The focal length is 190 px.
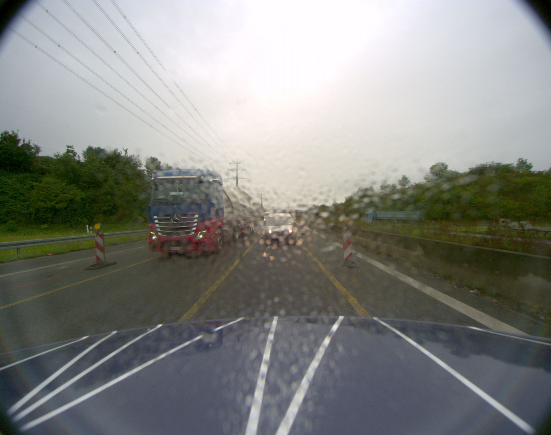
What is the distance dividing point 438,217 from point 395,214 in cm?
1083

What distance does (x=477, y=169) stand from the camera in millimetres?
66355

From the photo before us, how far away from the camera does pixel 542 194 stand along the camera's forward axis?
39572mm

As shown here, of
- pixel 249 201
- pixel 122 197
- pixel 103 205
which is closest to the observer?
pixel 249 201

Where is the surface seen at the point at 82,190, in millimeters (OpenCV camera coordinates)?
(-29038, -4367, 28969)

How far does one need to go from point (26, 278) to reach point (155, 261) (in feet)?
11.1

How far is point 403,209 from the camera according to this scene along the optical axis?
56.1m

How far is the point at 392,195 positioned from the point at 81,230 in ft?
263

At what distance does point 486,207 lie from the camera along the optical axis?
4415 centimetres

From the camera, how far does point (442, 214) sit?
48224 mm

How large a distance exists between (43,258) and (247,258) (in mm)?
9617

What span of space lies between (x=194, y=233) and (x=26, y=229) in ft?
108

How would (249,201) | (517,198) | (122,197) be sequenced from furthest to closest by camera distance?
(517,198), (122,197), (249,201)

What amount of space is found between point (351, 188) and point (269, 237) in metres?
5.44

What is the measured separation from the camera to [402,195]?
203 ft

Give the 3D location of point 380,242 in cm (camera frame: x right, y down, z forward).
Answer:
(428, 92, 797)

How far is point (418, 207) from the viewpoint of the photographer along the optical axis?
2107 inches

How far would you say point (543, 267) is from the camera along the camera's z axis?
9.59 feet

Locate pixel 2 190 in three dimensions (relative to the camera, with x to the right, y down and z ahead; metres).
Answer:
(-36.85, -3.91, 26.02)

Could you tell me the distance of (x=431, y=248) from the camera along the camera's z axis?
515cm

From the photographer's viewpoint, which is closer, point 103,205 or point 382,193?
point 103,205

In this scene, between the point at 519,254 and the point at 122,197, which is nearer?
the point at 519,254

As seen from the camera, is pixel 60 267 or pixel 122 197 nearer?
pixel 60 267
